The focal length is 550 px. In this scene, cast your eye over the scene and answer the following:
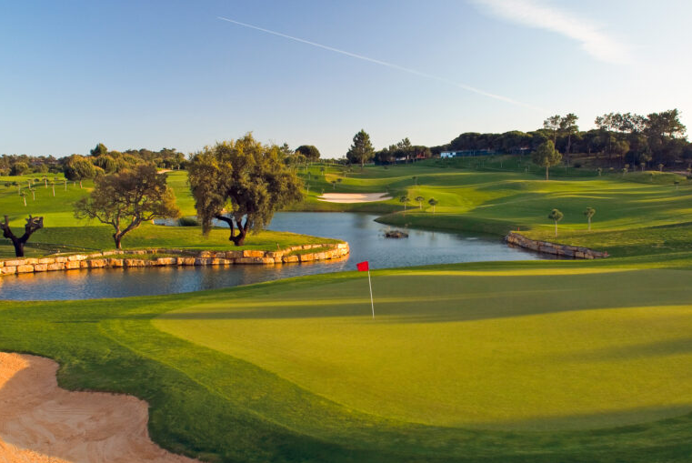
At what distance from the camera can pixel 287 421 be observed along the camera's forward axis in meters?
10.4

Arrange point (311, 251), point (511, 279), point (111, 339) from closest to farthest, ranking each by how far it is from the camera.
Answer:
point (111, 339) < point (511, 279) < point (311, 251)

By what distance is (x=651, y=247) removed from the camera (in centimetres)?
4495

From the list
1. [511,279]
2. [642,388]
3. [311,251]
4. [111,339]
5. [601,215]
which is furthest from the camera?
[601,215]

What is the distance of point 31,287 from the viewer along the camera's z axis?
38426 millimetres

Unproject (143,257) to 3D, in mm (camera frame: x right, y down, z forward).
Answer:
(-17158, 2282, 47097)

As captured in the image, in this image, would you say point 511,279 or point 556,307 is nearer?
point 556,307

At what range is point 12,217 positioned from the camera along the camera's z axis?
62.1 meters

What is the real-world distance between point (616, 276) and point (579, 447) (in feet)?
57.3

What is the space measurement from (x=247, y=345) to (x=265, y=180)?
1499 inches

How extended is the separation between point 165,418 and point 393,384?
4.71 m

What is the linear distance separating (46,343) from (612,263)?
92.4 ft

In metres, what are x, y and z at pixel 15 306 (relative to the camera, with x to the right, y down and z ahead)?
(-14.38, 3.32, 24.29)

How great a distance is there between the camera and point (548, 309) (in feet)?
56.7

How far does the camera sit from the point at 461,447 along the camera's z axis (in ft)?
28.8

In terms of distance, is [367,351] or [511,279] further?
[511,279]

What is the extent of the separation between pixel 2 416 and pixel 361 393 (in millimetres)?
7722

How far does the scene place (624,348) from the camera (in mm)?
13057

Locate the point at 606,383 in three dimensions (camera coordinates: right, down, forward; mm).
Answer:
(5399, 3144, 11119)

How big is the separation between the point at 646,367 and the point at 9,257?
159 feet

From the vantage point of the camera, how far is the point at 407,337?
15.0m

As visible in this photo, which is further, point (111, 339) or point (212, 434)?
point (111, 339)

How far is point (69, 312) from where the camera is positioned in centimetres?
2217
